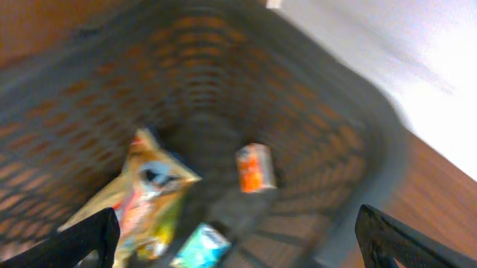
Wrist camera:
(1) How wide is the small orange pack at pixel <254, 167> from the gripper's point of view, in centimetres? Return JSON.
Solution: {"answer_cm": 7}
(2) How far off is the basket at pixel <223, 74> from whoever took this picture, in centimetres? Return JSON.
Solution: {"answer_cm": 39}
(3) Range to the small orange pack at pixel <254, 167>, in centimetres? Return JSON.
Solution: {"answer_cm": 42}
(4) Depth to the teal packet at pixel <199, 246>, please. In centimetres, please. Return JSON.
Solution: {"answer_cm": 38}
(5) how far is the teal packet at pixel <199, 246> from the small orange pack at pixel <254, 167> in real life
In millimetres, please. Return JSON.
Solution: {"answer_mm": 154}
